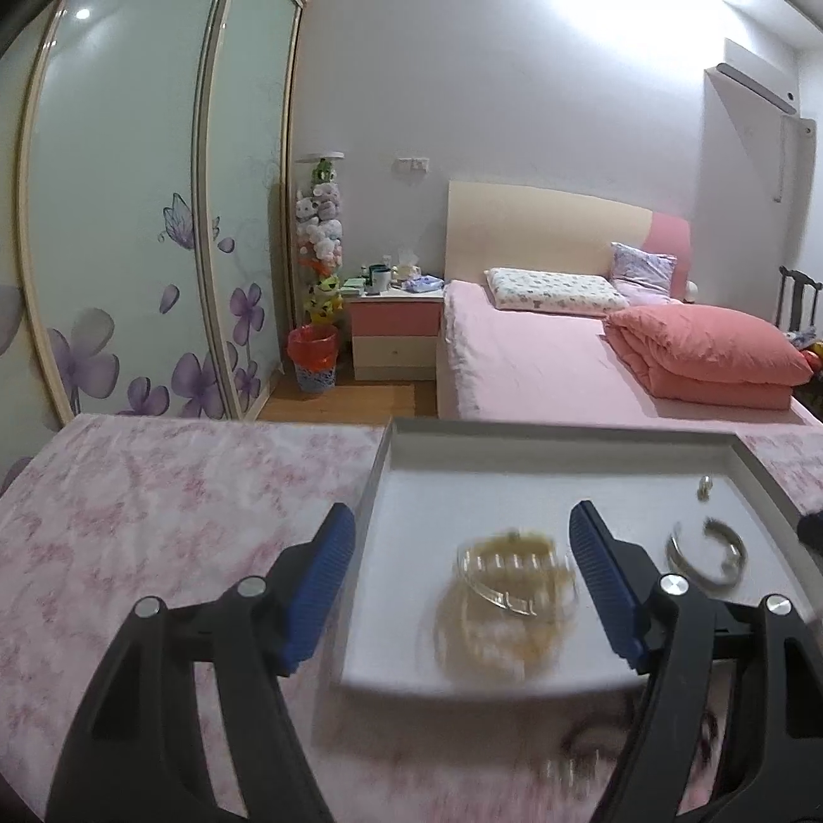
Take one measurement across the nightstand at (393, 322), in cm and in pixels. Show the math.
Physical span ≈ 46.4 cm
Opposite edges: (393, 288), (394, 380)
Span in pixels = √((394 - 393)² + (380 - 288)²) = 92 px
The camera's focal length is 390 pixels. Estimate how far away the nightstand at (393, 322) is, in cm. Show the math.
Depth = focal length · physical span / span in pixels = 390 · 46.4 / 92 = 196.7 cm
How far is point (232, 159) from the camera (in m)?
1.10
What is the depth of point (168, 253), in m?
0.90
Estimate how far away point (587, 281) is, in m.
1.89
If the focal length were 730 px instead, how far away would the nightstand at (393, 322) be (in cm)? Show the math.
Depth = focal length · physical span / span in pixels = 730 · 46.4 / 92 = 368.2 cm
